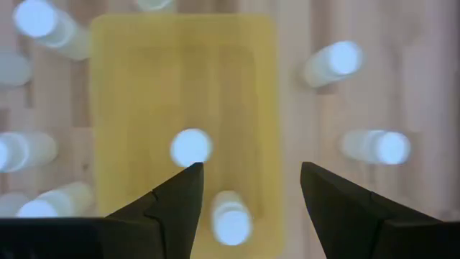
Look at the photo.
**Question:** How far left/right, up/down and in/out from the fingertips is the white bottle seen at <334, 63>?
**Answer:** 9.6 cm right, 3.6 cm up and 15.6 cm forward.

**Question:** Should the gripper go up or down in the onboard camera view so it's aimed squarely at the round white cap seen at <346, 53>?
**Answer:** Up.

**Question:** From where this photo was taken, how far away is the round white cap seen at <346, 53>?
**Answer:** Around 24.3 cm.

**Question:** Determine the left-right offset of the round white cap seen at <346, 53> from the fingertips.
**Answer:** 10.9 cm right.

